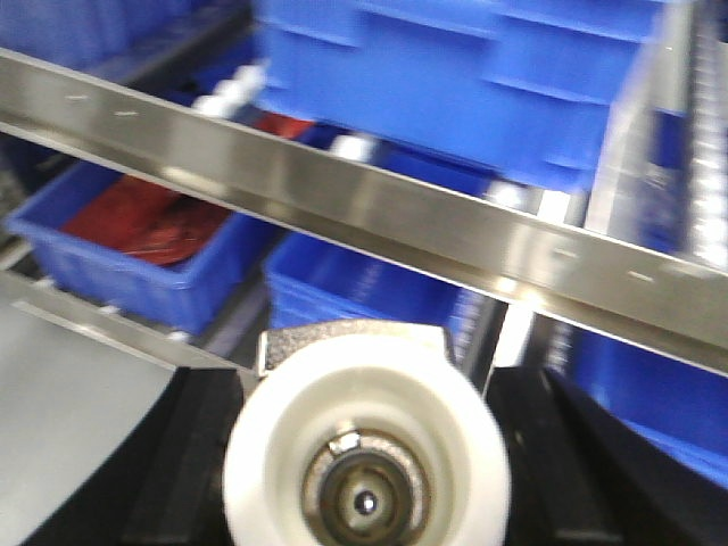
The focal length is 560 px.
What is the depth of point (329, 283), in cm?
101.1
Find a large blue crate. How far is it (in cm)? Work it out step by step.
Pixel: (506, 85)
Edges: (261, 95), (617, 95)
Size in the image = 617 - 261 = 356 px
Physical size ~ 29.7 cm
Distance from the camera = focal length * physical size / size in the image = 560 * 29.7 / 356 = 46.7 cm
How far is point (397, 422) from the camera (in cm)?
10.6
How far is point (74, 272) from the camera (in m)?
1.015
